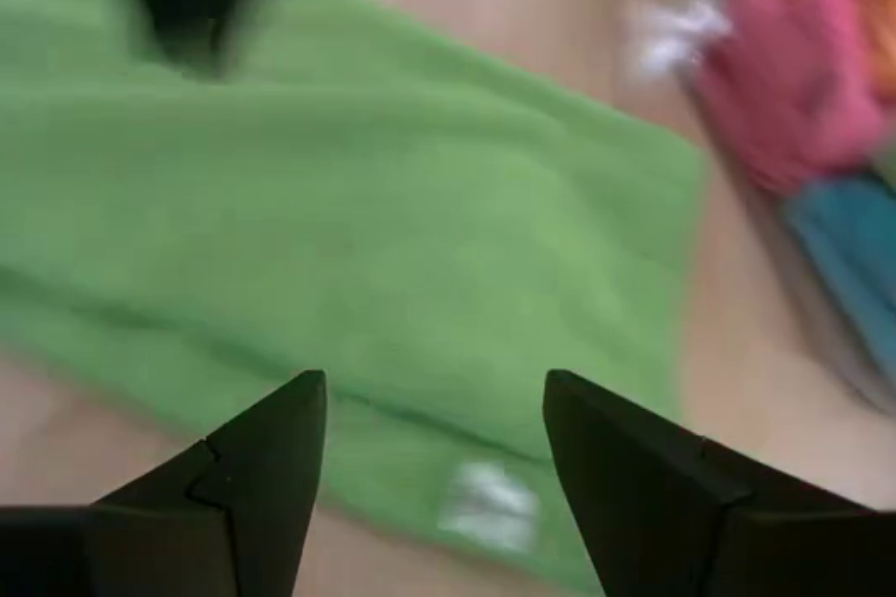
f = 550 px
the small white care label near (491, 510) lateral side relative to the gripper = right
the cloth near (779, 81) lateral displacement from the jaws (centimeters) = right 16.9
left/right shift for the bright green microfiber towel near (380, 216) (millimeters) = left 15
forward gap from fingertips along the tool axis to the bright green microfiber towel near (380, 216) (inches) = 3.9
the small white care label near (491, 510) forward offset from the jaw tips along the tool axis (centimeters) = 2.9
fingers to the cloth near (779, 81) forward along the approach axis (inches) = 6.9
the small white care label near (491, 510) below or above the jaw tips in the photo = below
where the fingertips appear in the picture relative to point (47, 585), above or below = above
